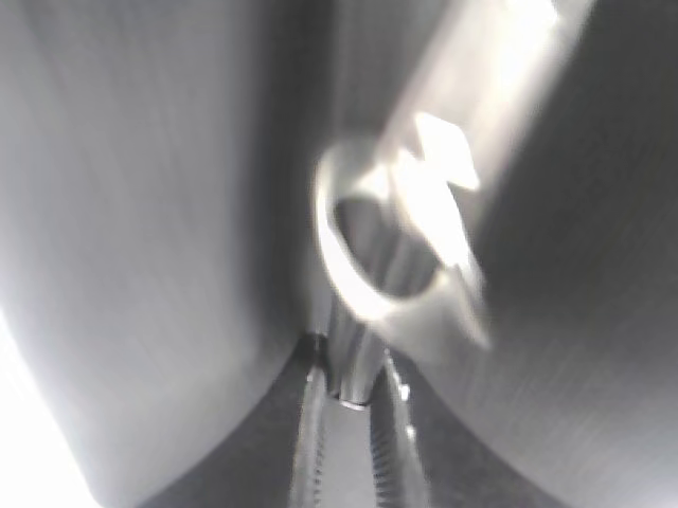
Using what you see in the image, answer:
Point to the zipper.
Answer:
(380,254)

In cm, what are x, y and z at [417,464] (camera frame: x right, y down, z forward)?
(1.0, 3.1, 7.1)

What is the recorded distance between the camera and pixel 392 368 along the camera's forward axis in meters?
0.10

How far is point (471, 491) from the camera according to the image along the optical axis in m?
0.06

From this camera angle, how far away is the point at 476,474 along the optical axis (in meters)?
0.07

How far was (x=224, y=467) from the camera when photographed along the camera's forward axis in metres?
0.07

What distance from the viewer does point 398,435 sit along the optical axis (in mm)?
81

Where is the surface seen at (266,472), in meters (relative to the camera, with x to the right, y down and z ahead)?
(-0.010, 0.031, 0.069)

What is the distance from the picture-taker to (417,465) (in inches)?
2.79

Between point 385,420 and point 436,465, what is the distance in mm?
24

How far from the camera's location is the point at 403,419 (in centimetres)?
8.3

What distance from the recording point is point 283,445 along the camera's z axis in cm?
7.6
